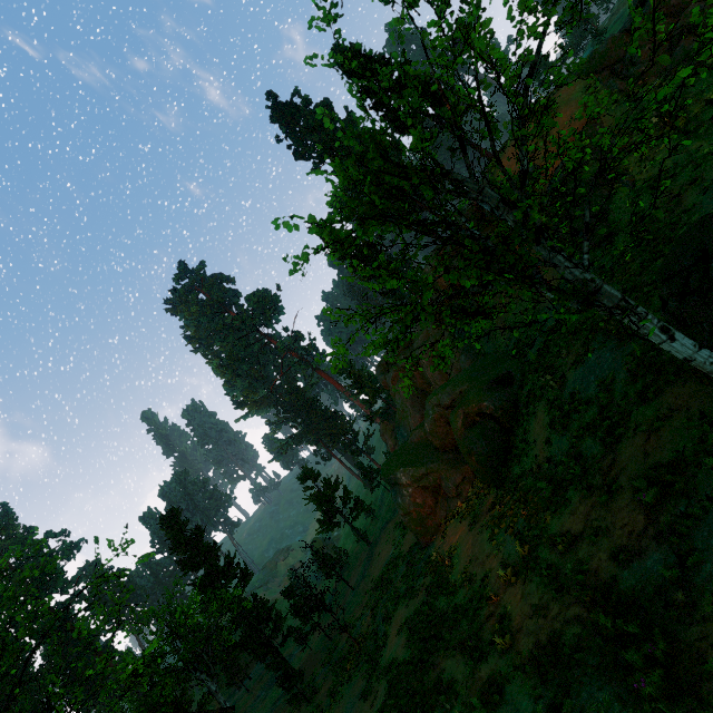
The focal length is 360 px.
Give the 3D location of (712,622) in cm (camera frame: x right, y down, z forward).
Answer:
(569, 425, 570)

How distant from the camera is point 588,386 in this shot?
12.3 metres

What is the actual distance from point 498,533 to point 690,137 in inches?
677

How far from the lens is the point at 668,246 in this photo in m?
12.5

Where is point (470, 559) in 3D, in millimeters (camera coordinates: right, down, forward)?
(5035, 8965, 15719)

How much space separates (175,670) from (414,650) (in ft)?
90.4

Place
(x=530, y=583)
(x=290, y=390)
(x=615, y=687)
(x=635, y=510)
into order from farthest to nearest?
(x=290, y=390), (x=530, y=583), (x=635, y=510), (x=615, y=687)

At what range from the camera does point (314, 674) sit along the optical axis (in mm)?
29234

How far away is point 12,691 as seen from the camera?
40.0ft

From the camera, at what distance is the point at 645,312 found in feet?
19.6

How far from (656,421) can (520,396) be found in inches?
366

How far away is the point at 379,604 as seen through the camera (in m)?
23.8

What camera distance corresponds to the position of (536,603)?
9.80 m

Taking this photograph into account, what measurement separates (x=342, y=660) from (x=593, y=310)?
2886 centimetres

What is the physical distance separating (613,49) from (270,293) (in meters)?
59.7

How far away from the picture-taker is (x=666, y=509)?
295 inches

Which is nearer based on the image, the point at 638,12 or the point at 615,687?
the point at 638,12

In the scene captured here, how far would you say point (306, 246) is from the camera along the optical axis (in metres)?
7.03

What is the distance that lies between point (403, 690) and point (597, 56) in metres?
29.8

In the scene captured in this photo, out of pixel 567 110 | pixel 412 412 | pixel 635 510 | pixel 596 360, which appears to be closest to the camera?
pixel 635 510

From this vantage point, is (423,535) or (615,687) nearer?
(615,687)

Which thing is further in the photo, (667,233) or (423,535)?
(423,535)

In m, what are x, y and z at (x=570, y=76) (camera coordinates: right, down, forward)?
(3.93, -5.14, 6.54)
